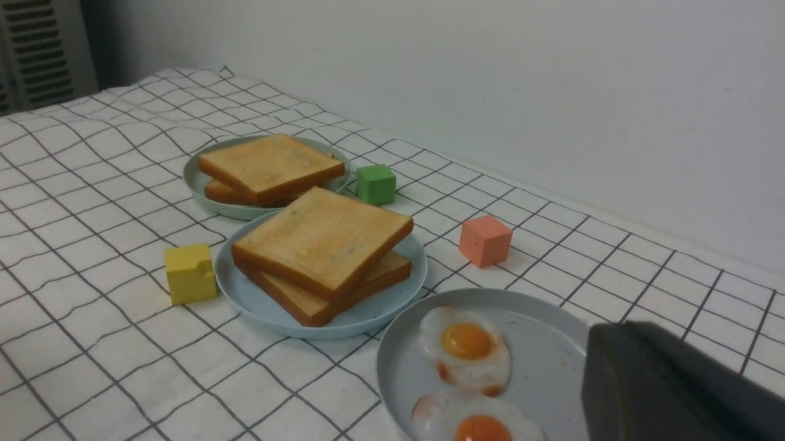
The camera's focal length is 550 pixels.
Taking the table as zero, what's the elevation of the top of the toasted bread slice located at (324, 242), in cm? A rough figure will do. 5cm
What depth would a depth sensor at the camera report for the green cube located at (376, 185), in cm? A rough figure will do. 61cm
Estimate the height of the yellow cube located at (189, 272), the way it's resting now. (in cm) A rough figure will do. 3cm
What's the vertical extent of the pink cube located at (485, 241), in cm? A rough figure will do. 3cm
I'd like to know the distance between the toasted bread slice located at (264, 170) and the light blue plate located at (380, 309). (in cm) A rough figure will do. 22cm
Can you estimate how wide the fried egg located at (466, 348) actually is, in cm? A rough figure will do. 7cm
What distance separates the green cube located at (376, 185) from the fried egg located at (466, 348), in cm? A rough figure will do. 24cm
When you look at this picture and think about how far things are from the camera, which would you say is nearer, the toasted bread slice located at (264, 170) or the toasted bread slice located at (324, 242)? the toasted bread slice located at (324, 242)
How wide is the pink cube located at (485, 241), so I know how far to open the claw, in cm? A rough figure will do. 5cm
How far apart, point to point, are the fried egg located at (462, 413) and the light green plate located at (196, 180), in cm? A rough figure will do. 41cm
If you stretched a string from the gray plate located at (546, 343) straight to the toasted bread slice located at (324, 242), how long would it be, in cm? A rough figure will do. 20cm
